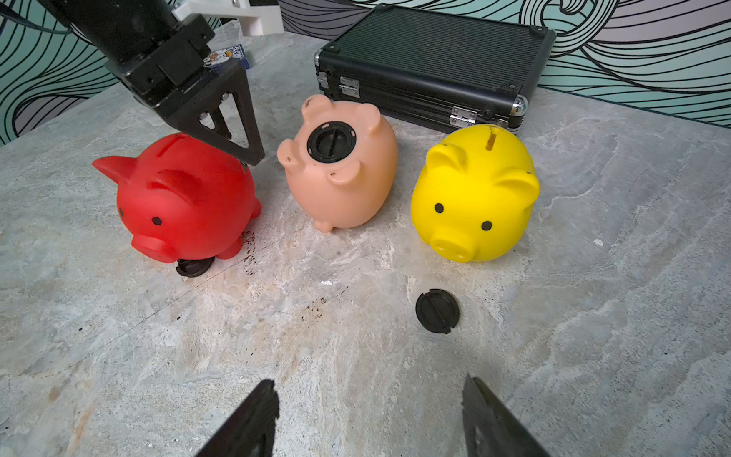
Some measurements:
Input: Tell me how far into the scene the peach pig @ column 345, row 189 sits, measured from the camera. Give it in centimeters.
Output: 23.8 cm.
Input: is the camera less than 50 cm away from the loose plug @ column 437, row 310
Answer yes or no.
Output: Yes.
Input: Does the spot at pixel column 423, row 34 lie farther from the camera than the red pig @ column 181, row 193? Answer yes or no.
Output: Yes.
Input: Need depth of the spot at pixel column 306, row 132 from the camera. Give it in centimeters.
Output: 25.4 cm.
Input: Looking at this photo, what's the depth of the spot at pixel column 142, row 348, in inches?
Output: 9.7 in.
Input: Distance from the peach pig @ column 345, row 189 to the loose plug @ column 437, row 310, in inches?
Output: 5.1 in.
